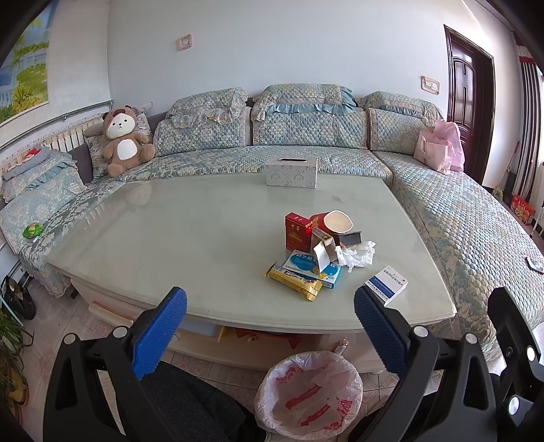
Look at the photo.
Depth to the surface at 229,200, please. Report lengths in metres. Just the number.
0.714

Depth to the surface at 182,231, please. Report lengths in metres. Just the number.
0.582

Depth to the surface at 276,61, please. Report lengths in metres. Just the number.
1.466

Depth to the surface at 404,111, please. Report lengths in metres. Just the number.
1.290

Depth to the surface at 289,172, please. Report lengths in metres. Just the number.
0.736

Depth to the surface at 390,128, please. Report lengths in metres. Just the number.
1.313

